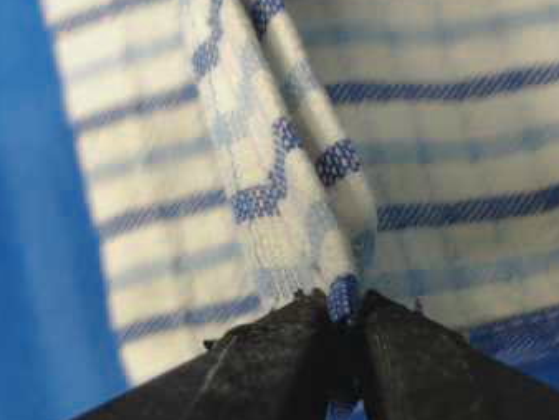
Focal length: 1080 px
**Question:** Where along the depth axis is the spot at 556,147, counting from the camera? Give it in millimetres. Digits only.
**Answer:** 240

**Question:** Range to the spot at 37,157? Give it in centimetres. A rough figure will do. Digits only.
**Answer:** 27

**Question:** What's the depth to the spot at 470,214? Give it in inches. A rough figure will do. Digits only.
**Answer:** 9

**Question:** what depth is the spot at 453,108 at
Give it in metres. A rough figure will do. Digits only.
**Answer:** 0.25

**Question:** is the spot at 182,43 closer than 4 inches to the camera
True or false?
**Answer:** False.

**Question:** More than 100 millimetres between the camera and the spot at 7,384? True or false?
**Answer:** True.

